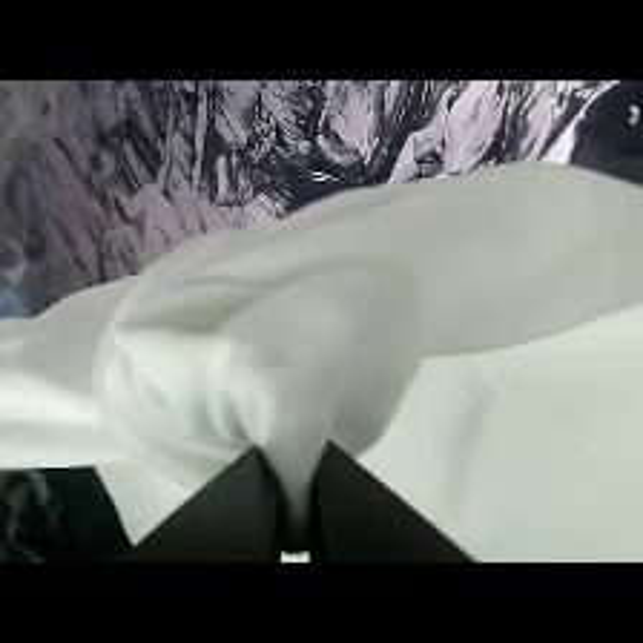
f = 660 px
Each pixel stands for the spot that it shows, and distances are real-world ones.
Between the spot at pixel (185, 170) and the spot at pixel (368, 104), the distance is 0.14 m.
Judging by eye, the spot at pixel (133, 225) is 0.43 m from the camera.
The scene depth at the spot at pixel (299, 205) is 0.32 m.
In camera coordinates, the spot at pixel (297, 182) has a depth of 0.31 m.
A string stretched from the spot at pixel (133, 225) to the spot at pixel (299, 205) would measure 0.16 m.
